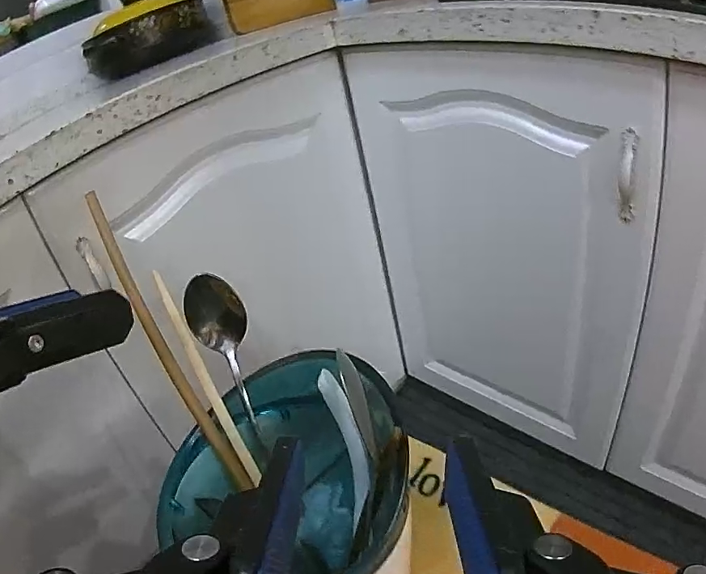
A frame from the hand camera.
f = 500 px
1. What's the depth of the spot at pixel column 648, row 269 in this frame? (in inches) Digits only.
20.1
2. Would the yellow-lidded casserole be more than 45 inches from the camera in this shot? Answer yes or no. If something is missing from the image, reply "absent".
no
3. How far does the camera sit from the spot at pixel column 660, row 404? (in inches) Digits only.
23.1
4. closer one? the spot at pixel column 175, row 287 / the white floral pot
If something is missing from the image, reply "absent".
absent
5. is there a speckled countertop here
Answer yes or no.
yes
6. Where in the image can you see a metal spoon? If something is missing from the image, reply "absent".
column 217, row 310
